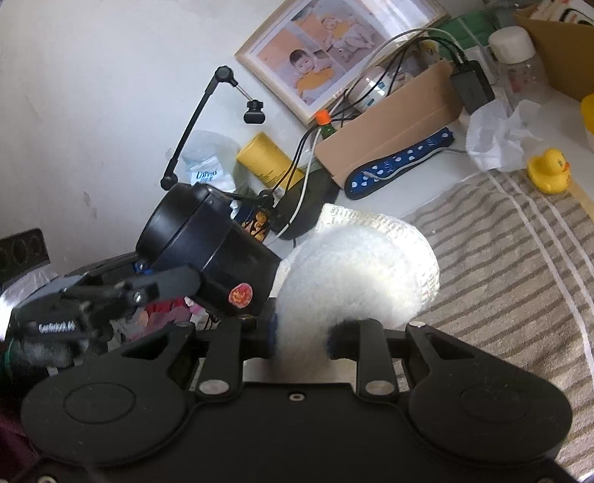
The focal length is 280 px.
pixel <336, 307>/pixel <504, 107> farther from lens: pixel <504, 107>
more distant: pixel <93, 81> or pixel <182, 16>: pixel <93, 81>
range to pixel <71, 257> (cm): 110
sensor-to-pixel <357, 12> distance (cm): 38
pixel <504, 107> to pixel <336, 307> straight line (cm): 32
pixel <377, 191> depth value (cm): 40
